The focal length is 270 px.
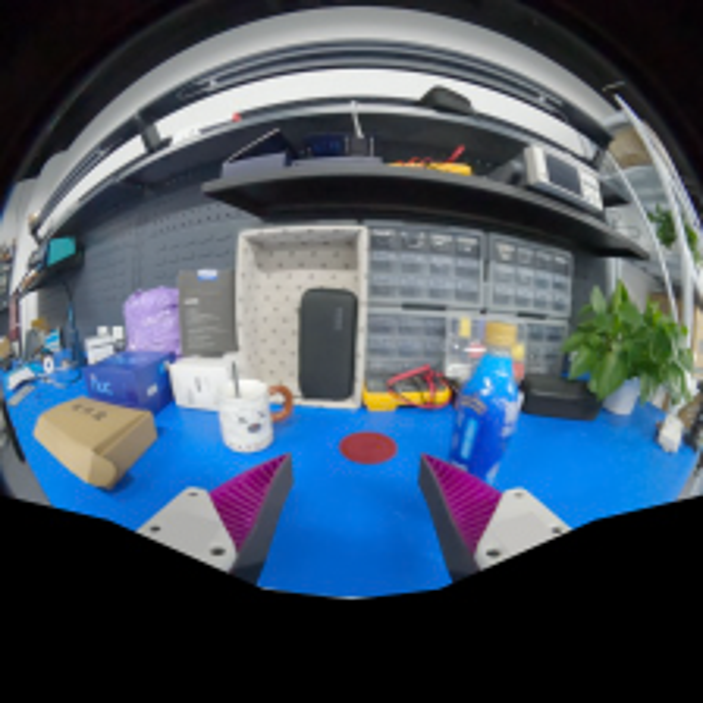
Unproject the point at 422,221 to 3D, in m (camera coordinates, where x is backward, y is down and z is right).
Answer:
(-0.630, -0.328, 0.175)

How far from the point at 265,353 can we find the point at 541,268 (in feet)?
2.243

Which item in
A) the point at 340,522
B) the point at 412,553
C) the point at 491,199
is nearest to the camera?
the point at 412,553

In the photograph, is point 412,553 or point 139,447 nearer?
point 412,553

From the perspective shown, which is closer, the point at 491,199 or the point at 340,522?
the point at 340,522

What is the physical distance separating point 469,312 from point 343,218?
396 millimetres

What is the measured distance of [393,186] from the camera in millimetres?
445

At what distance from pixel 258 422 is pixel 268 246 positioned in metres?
0.371

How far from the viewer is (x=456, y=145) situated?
511 millimetres

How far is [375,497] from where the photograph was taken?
0.300 m

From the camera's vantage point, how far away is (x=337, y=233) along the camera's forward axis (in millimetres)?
474

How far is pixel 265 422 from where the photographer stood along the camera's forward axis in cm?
37.9

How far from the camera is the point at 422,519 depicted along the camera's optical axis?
0.845ft

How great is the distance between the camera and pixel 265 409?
1.246ft

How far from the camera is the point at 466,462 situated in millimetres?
239

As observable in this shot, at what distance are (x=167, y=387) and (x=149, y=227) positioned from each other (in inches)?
26.07

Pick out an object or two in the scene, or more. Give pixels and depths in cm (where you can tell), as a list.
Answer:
- blue box (130, 381): 38.0 cm
- dark door (309, 315): 50.0 cm
- small dark red round coaster (368, 447): 40.4 cm
- tan bag (95, 440)
- white cup (246, 418): 35.5 cm
- green plant (641, 340)

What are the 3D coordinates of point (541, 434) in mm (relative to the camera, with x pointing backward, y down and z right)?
(-401, 157, 349)
